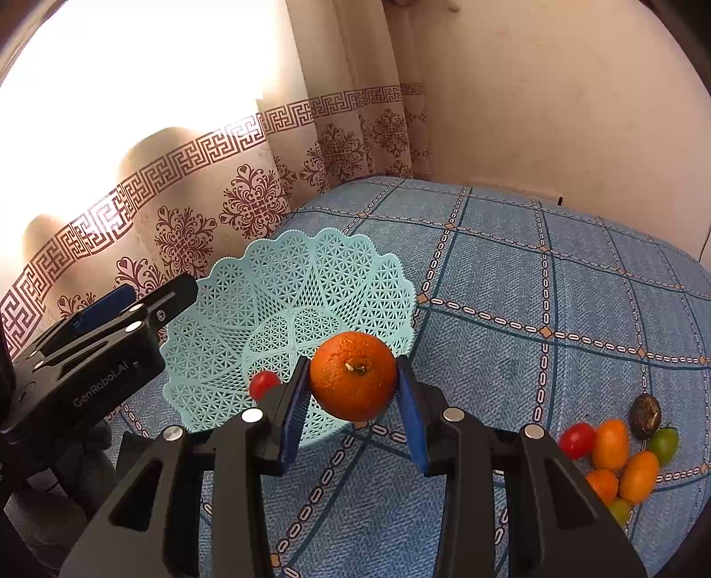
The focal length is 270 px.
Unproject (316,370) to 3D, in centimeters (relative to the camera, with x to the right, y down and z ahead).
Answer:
(-1.5, 3.2, 10.8)

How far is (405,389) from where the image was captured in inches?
3.84

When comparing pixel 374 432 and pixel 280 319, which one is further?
pixel 280 319

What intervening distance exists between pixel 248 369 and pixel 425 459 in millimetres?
205

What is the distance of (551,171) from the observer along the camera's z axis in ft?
2.584

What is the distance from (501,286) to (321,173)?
0.402m

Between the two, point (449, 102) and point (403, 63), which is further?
point (449, 102)

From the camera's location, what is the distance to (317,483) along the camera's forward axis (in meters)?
0.155

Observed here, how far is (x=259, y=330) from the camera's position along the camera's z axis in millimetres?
263

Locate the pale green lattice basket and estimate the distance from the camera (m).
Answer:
(284,284), 0.285 m

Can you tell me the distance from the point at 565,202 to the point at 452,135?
54.9cm

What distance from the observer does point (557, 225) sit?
1.033 feet

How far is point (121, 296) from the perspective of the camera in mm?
150

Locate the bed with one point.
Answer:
(555, 311)

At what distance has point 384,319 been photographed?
0.223 m

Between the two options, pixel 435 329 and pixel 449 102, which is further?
pixel 449 102

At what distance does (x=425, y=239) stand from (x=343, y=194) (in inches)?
7.67

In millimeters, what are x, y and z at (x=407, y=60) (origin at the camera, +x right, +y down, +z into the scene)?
(202, -869, 730)

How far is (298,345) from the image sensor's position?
24.1 centimetres
